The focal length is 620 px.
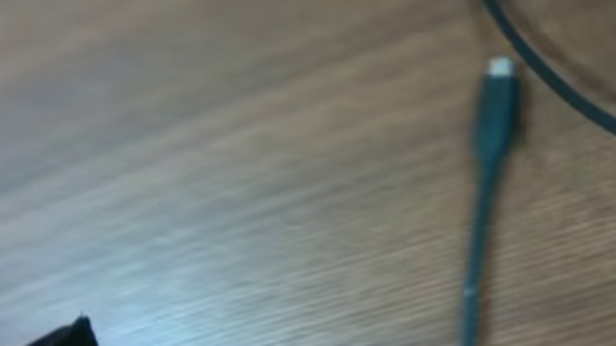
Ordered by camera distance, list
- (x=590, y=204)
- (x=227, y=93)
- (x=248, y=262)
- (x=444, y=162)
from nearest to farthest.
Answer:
(x=590, y=204) → (x=444, y=162) → (x=248, y=262) → (x=227, y=93)

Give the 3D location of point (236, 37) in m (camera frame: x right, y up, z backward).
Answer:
(-0.027, 0.053, -0.248)

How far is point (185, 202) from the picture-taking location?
23.8cm

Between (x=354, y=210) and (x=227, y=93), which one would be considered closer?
(x=354, y=210)

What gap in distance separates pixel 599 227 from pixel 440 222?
48mm

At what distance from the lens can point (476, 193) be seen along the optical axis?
19.2cm

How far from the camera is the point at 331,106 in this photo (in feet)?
0.73

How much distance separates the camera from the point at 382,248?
0.20 m

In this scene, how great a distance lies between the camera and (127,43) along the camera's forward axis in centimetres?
27.2

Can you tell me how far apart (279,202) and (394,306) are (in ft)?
0.18

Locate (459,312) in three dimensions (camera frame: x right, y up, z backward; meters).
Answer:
(0.046, -0.042, -0.185)

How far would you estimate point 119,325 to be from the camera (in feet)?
0.77

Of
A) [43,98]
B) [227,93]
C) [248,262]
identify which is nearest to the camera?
[248,262]

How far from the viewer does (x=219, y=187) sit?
233 mm

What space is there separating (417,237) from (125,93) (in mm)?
139

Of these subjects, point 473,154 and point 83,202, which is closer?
point 473,154

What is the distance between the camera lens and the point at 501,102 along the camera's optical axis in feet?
0.63

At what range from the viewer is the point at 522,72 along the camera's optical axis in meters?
0.20

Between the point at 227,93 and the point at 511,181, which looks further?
the point at 227,93

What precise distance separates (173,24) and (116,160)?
0.197ft

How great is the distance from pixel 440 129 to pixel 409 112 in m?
0.01

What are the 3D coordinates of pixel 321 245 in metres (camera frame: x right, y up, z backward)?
(0.005, -0.024, -0.210)

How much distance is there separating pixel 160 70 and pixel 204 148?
0.143ft
